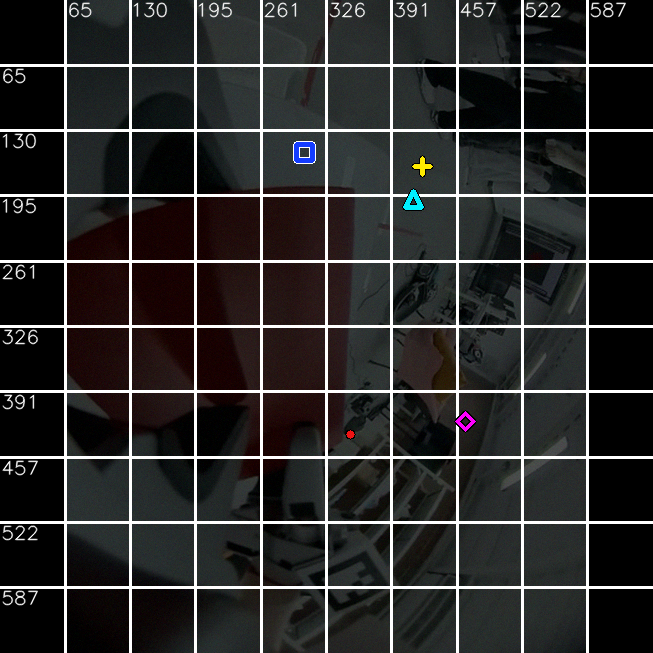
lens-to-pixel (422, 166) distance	0.9 metres
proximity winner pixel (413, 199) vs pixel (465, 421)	Pixel (413, 199)
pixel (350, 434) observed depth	2.8 metres
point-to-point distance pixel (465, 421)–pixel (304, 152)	5.6 metres
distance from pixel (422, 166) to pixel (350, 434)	3.4 metres
